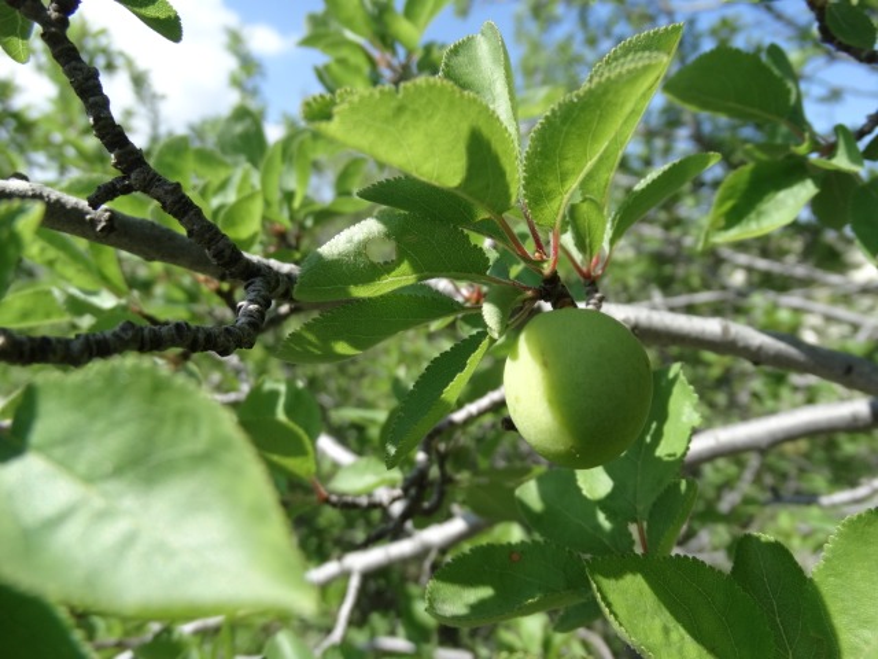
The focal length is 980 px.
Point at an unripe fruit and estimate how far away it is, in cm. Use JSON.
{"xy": [578, 387], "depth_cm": 17.3}
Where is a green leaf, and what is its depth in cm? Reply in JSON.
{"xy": [427, 136], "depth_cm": 15.8}
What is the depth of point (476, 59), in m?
0.20
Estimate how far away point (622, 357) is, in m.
0.17
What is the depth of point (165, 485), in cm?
11.1
